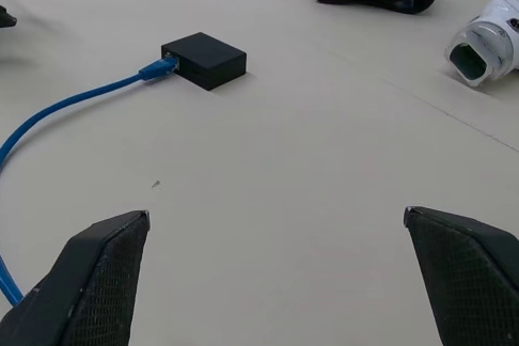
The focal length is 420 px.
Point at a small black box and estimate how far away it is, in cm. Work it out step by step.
Pixel: (209, 62)
Endpoints: (167, 43), (237, 76)
Size in pixels = sqrt((237 - 167)^2 + (76 - 43)^2) = 77 px
Actual size ≈ 6.2 cm
Depth = focal length * actual size / size in pixels = 420 * 6.2 / 77 = 33.8 cm
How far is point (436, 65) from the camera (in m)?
0.379
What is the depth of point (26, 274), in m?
0.186
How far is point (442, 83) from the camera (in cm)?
35.6
